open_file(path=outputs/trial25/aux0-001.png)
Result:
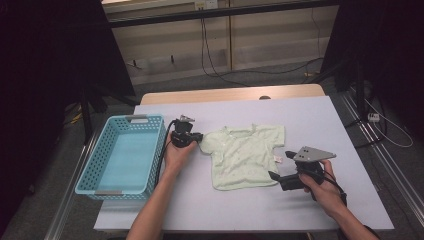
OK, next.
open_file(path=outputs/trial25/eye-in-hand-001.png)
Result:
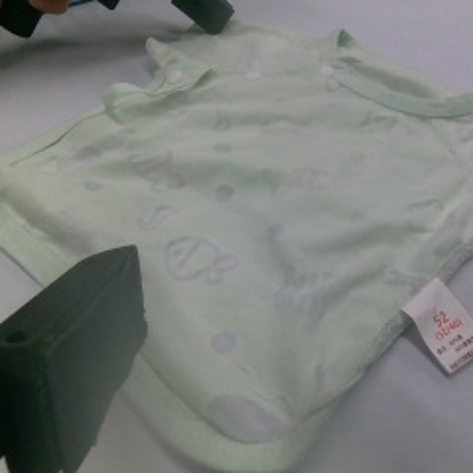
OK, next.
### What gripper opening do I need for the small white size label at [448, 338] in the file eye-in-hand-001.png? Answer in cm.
2.7 cm

